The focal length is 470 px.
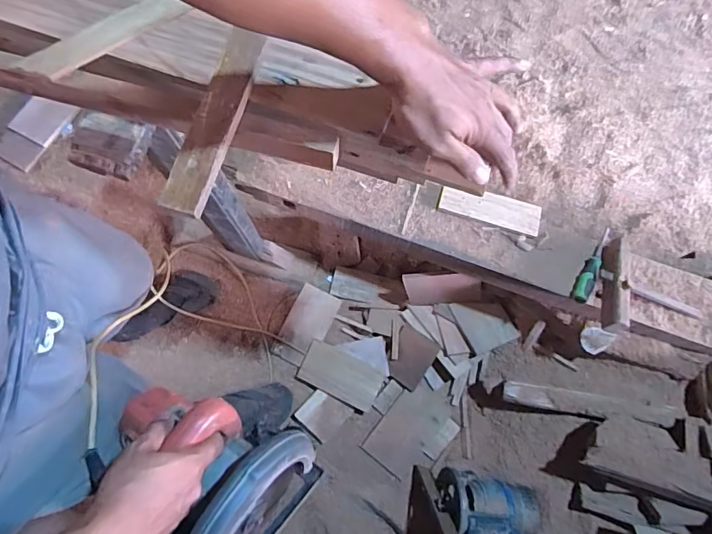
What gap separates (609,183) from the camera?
1330mm

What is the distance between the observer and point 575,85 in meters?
1.43

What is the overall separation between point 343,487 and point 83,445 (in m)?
0.78

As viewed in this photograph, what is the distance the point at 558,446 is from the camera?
104.4cm

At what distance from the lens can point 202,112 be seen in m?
0.45

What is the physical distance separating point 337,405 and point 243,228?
50.3 centimetres

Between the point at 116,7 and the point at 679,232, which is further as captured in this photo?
the point at 679,232

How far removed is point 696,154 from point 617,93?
0.28 metres

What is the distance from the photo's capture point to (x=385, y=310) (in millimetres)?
1236

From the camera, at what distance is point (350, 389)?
3.857ft

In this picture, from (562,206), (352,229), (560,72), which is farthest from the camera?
(560,72)

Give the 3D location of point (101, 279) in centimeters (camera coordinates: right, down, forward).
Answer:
(-35.2, 1.8, 65.1)

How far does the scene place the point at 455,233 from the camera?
3.236 ft

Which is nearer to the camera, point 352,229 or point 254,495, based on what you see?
point 254,495

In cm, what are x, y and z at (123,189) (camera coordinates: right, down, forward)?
(-67.1, -22.3, 135.8)

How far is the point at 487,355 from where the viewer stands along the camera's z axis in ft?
3.77

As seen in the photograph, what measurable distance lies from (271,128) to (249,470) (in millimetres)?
347

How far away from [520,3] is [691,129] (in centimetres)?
65.4

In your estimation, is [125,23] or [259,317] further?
[259,317]

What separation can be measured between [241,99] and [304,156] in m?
0.08

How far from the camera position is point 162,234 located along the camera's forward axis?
1.32 meters

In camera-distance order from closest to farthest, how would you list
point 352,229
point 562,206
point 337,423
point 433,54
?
point 433,54
point 352,229
point 337,423
point 562,206

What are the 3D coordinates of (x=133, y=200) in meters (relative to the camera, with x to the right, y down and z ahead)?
(-0.640, -0.192, 1.351)
